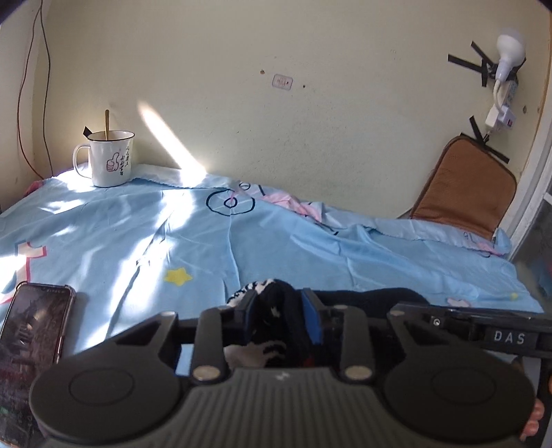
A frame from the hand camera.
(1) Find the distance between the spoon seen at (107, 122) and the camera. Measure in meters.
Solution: 0.365 m
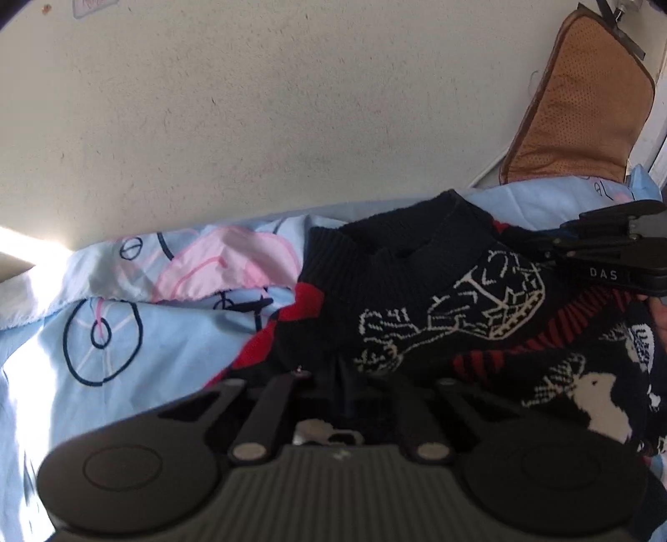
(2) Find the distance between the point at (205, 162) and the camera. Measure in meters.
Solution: 0.203 m
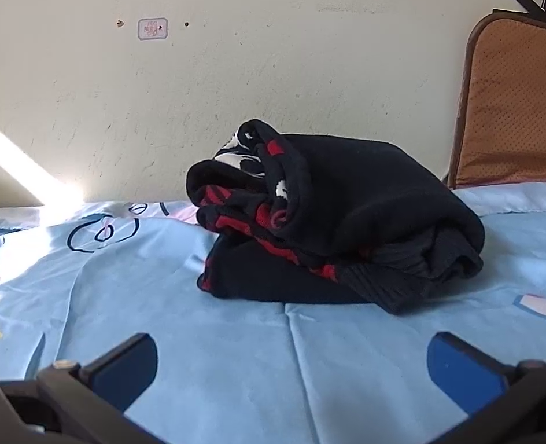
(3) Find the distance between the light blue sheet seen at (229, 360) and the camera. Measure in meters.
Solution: 0.219 m
